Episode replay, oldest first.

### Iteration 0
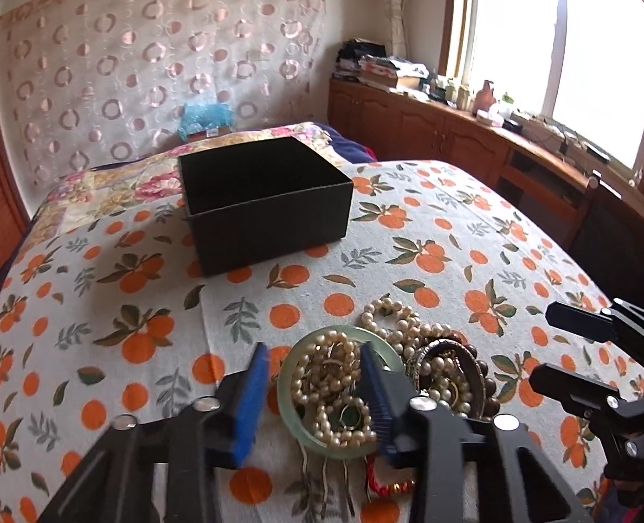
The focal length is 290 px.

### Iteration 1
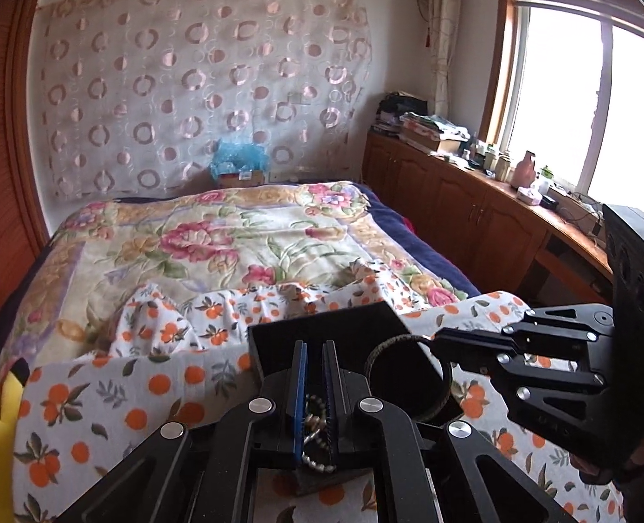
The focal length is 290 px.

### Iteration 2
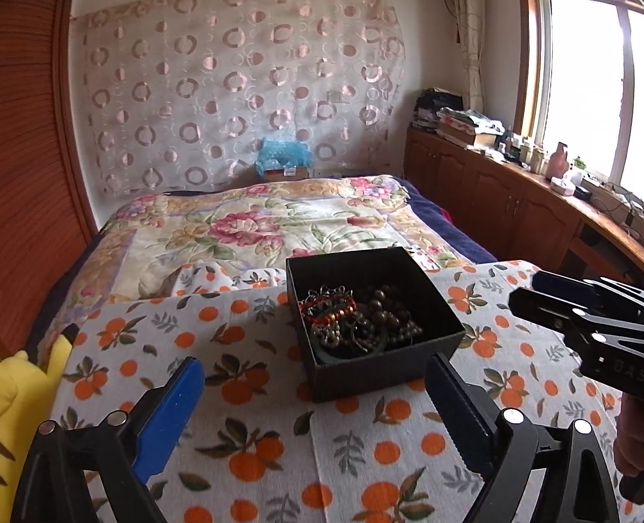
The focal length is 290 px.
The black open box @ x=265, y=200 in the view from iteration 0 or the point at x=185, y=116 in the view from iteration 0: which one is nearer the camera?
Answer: The black open box @ x=265, y=200 in the view from iteration 0
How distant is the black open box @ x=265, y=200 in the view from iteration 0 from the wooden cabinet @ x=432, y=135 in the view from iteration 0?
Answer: ~1.486 metres
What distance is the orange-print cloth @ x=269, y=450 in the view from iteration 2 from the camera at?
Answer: ~0.174 metres
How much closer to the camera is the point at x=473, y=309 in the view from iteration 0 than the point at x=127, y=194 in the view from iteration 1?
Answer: 1.365 metres
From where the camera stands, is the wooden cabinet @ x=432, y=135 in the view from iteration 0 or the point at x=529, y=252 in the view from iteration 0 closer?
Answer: The point at x=529, y=252 in the view from iteration 0
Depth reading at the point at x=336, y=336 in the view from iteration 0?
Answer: ~0.142 metres
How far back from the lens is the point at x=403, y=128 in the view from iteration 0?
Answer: ~1.522 metres
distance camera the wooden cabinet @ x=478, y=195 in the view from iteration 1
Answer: ~1.291 metres
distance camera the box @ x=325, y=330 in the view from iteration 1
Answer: ~0.236 metres
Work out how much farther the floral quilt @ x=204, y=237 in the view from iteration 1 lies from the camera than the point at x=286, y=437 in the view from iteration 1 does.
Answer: ~0.870 metres
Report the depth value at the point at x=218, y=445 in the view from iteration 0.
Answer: ~0.060 metres
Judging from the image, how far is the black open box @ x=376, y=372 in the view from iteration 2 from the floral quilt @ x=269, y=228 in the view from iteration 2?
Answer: ~0.885 metres
